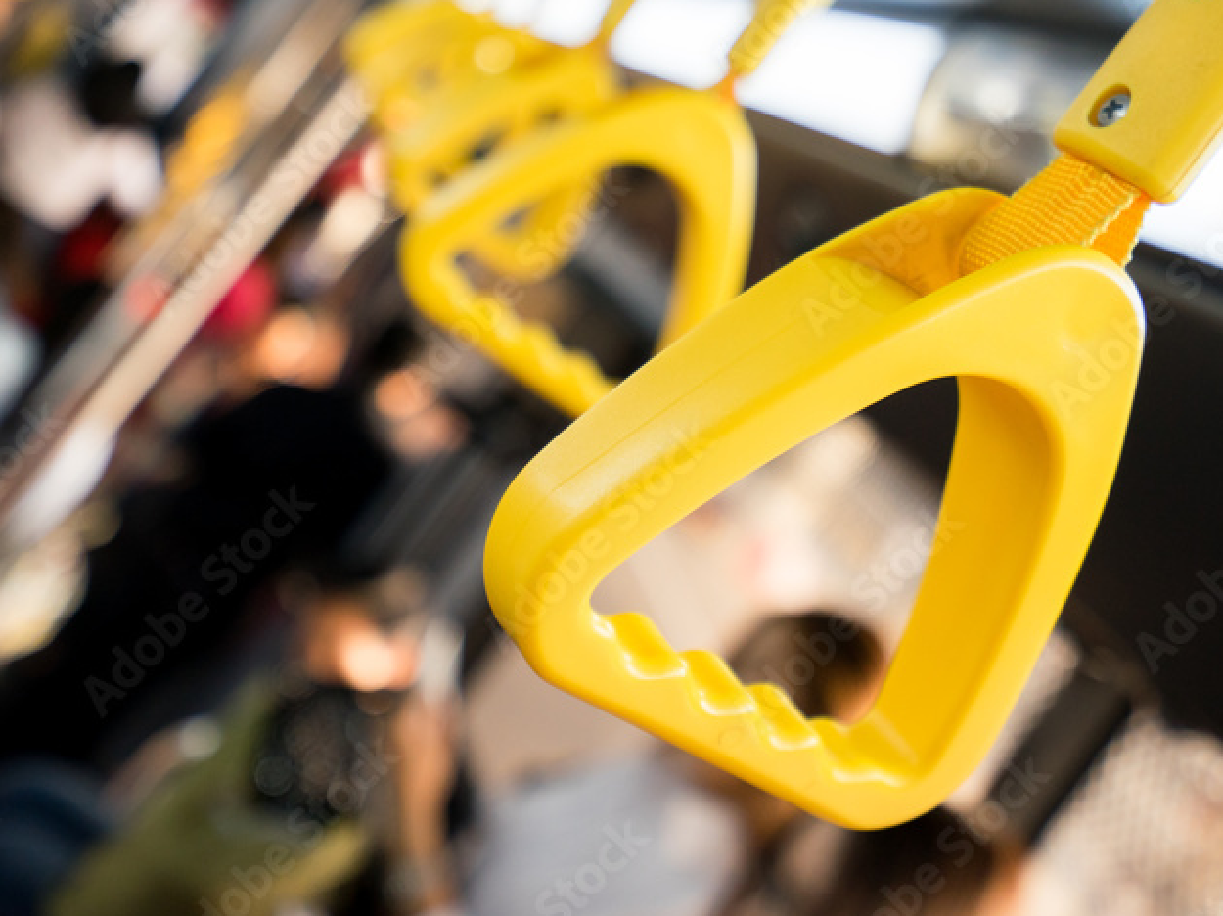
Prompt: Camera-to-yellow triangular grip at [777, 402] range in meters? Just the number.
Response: 0.247

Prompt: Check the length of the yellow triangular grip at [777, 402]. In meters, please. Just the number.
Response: 0.127

